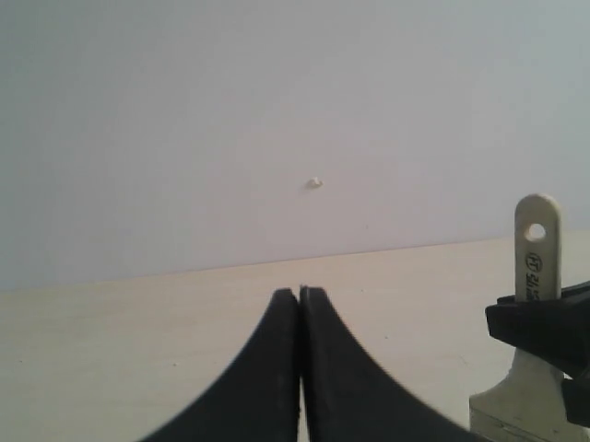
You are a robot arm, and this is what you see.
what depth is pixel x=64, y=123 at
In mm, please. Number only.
595
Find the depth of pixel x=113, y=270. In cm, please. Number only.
68.1
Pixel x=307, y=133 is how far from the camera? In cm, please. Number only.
65.0
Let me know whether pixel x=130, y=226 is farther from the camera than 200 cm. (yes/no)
no
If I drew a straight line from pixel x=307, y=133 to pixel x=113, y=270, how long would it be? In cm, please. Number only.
35.2
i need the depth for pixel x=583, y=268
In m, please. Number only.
0.661
